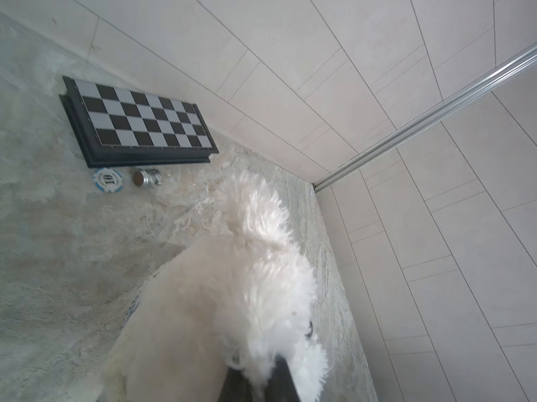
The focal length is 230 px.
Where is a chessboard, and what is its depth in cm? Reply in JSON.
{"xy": [132, 127], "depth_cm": 38.4}
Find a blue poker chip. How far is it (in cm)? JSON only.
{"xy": [109, 181], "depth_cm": 35.6}
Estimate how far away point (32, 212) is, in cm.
27.8
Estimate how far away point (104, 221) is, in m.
0.33
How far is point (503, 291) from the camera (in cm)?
55.4
